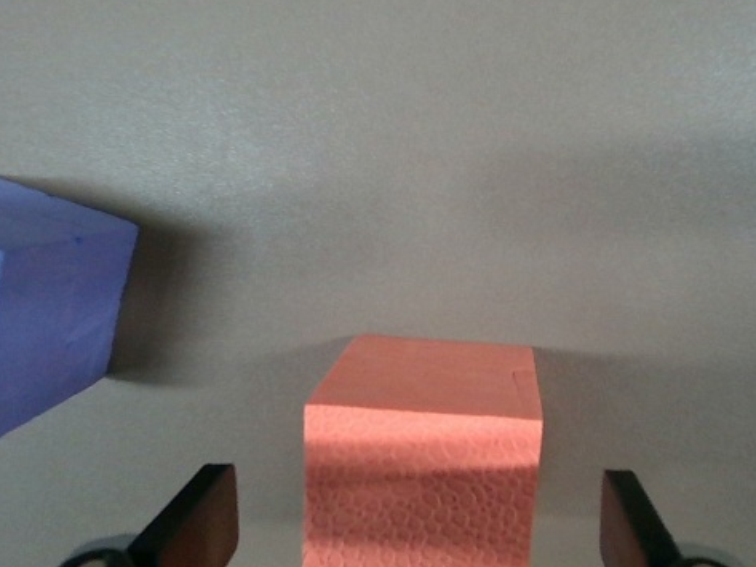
Q1. Suppose a hand passes sideways just in front of the lens, blocking the orange block near (x=424, y=428) later than the purple block near (x=35, y=264). From which side, left or right, did it enter?
A1. left

Q2. Is a leftward move in the image the correct choice for getting from the orange block near (x=424, y=428) to the purple block near (x=35, y=264)?
A2. yes

